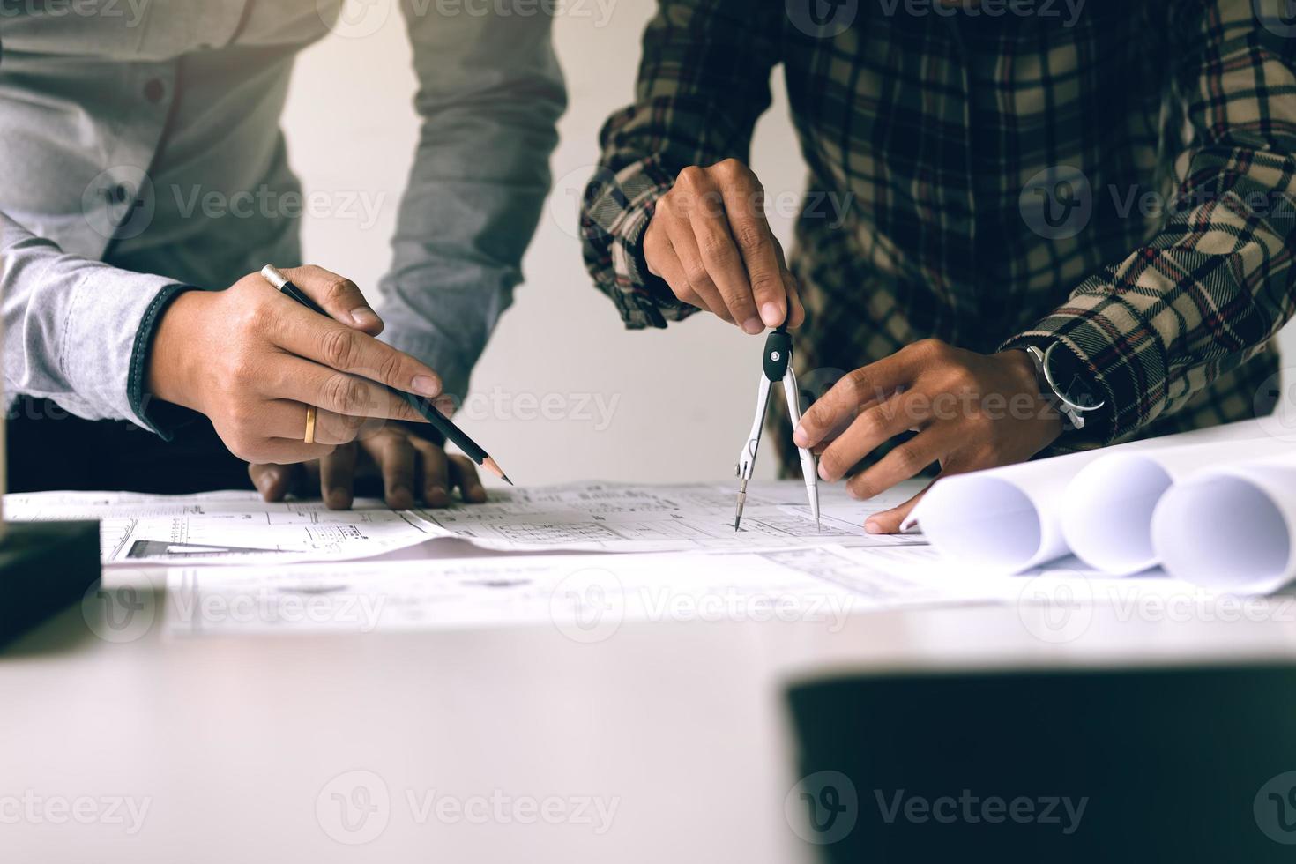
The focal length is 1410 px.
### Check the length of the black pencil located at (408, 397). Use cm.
15.4 centimetres

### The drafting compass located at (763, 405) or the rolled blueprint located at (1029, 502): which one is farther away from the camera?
the drafting compass

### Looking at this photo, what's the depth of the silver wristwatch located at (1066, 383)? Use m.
0.729 metres

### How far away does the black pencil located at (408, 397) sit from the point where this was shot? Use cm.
66.3 centimetres

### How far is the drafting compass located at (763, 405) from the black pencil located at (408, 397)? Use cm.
17.1 centimetres

